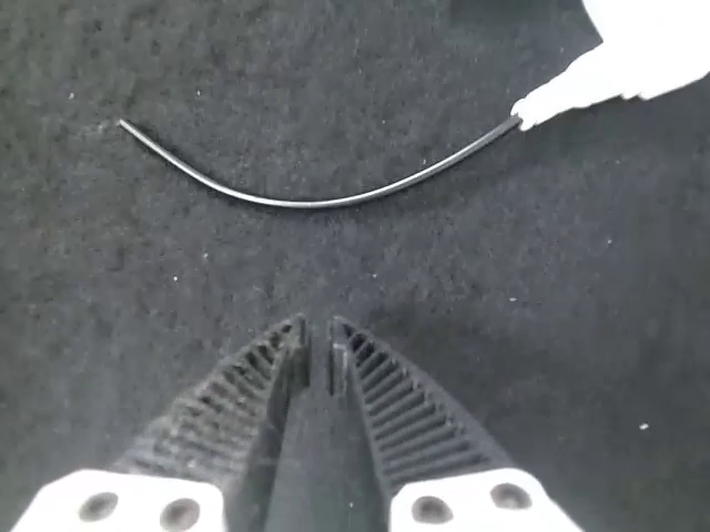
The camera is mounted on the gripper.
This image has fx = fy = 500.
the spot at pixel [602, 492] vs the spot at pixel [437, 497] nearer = spot at pixel [437, 497]
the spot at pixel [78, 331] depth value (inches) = 5.8
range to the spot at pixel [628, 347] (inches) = 5.3
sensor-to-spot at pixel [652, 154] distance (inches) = 5.6
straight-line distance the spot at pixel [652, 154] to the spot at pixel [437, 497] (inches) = 4.7
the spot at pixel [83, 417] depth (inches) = 5.7
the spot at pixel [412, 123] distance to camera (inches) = 5.9
